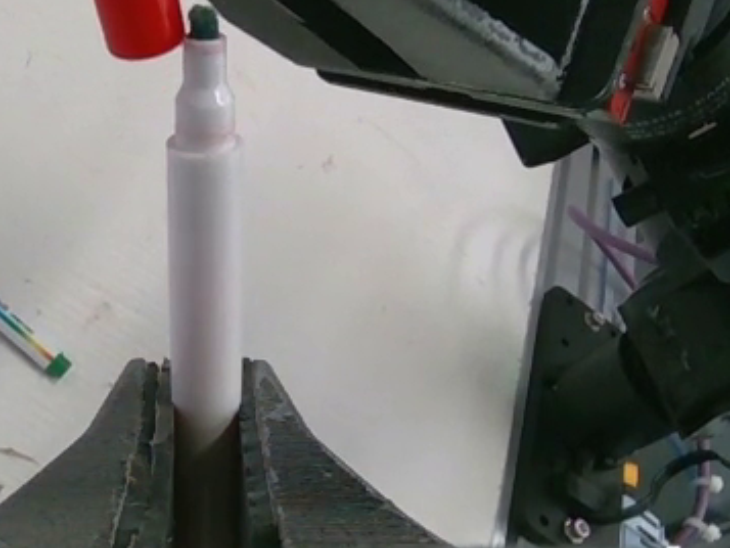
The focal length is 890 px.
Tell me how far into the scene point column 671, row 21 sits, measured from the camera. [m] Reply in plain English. In camera coordinates, point column 671, row 21 has a depth of 0.138 meters.
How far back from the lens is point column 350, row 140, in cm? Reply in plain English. Point column 350, row 140 sits 59.7 centimeters from the camera.
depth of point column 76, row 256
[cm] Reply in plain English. The range from the camera to point column 76, row 256 is 41.5 centimeters.
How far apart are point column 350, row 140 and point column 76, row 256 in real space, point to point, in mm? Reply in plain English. The segment joining point column 350, row 140 and point column 76, row 256 has a length of 237 millimeters.
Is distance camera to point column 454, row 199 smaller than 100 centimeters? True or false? true
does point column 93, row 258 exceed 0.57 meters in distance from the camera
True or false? false
